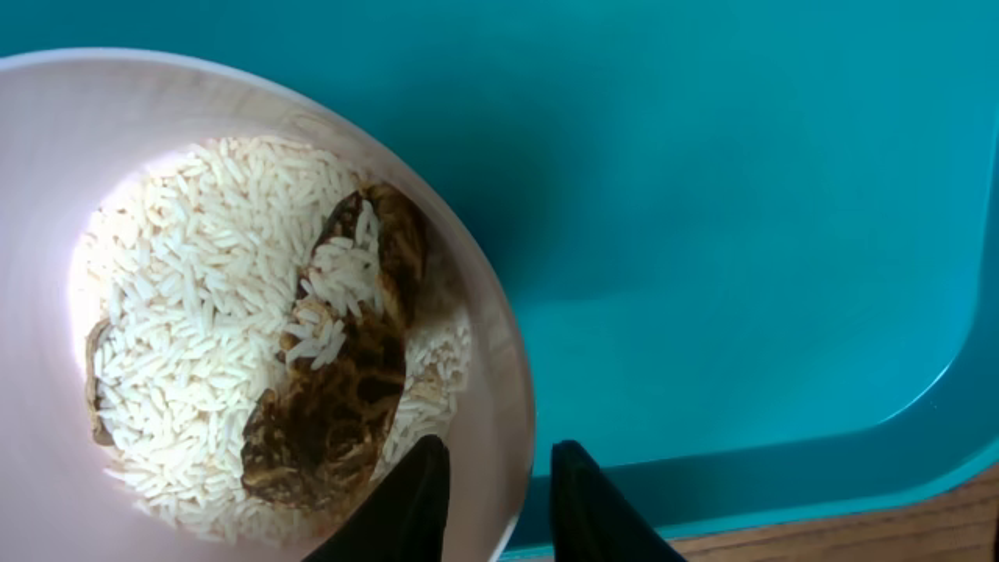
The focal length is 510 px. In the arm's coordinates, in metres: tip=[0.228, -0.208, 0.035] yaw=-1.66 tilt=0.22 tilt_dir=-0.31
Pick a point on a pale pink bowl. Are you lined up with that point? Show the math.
Pale pink bowl: at (47, 281)
Going straight down, the gripper lands at: (489, 372)
Error right in the picture ≈ -0.096 m
Error up in the picture ≈ 0.029 m
Picture right, in the arm's axes = (cos(yaw), sin(yaw)) = (cos(-1.66), sin(-1.66)) = (-0.089, -0.996)
Picture up, in the arm's axes = (-sin(yaw), cos(yaw)) = (0.996, -0.089)
Move = error right × picture right + error up × picture up = -0.096 × (-0.089, -0.996) + 0.029 × (0.996, -0.089) = (0.037, 0.093) m
Target = tip + move = (0.228, -0.208) + (0.037, 0.093) = (0.265, -0.115) m
Length of the move = √(0.037² + 0.093²) = 0.100 m
Lined up (within 0.02 m)? 0.100 ≥ 0.02, so no
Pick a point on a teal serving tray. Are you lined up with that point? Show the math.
Teal serving tray: at (703, 234)
Going straight down, the gripper lands at: (489, 372)
Error right in the picture ≈ 0.053 m
Error up in the picture ≈ 0.037 m
Picture right, in the arm's axes = (cos(yaw), sin(yaw)) = (cos(-1.66), sin(-1.66)) = (-0.089, -0.996)
Picture up, in the arm's axes = (-sin(yaw), cos(yaw)) = (0.996, -0.089)
Move = error right × picture right + error up × picture up = 0.053 × (-0.089, -0.996) + 0.037 × (0.996, -0.089) = (0.032, -0.056) m
Target = tip + move = (0.228, -0.208) + (0.032, -0.056) = (0.260, -0.264) m
Length of the move = √(0.032² + (-0.056)²) = 0.064 m
Lined up (within 0.02 m)? 0.064 ≥ 0.02, so no
